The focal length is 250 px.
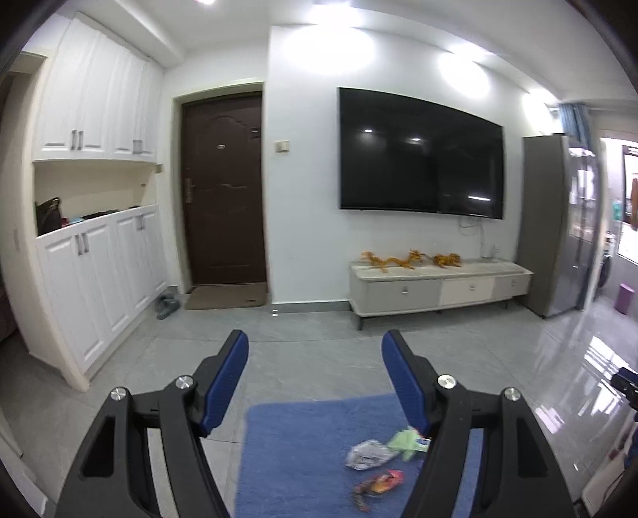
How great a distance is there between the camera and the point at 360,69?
1375 millimetres

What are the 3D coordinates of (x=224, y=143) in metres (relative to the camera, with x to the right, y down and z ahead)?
(-0.893, -1.221, 2.055)

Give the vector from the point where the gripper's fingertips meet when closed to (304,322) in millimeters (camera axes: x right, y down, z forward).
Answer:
(-85, 377, 1681)

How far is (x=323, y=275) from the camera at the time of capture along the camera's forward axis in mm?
1877

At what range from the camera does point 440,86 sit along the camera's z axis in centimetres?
142.2

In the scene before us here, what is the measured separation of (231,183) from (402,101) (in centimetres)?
170.1

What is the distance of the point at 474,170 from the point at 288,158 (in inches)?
59.08

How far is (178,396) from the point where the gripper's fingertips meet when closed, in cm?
7.9

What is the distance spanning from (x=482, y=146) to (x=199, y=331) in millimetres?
2735

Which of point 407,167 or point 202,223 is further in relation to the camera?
point 202,223

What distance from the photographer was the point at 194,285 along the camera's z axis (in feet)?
8.03

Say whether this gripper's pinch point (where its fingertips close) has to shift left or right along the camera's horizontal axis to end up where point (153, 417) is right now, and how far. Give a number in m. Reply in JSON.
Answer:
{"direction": "left", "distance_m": 0.061}

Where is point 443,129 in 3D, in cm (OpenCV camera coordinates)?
(98.2, -107.0, 147.9)

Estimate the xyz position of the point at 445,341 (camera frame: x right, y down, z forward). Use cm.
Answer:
(90.7, 51.5, 149.2)

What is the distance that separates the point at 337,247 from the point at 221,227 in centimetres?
123.8

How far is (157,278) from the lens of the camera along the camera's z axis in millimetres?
1981

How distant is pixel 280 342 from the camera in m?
1.58

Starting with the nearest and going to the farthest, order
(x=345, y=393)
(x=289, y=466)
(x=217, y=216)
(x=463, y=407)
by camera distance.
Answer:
(x=463, y=407), (x=289, y=466), (x=345, y=393), (x=217, y=216)

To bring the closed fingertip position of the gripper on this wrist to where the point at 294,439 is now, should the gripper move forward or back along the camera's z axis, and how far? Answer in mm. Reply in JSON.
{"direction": "forward", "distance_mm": 313}

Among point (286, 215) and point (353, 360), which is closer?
point (353, 360)

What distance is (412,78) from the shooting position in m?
1.40

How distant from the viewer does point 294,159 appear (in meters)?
1.59

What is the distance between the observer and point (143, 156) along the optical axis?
1.59 m

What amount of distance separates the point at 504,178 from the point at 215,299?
2.92m

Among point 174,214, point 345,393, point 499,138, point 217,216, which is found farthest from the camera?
point 217,216

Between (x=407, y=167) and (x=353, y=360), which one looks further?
(x=407, y=167)

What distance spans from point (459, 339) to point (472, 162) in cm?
140.2
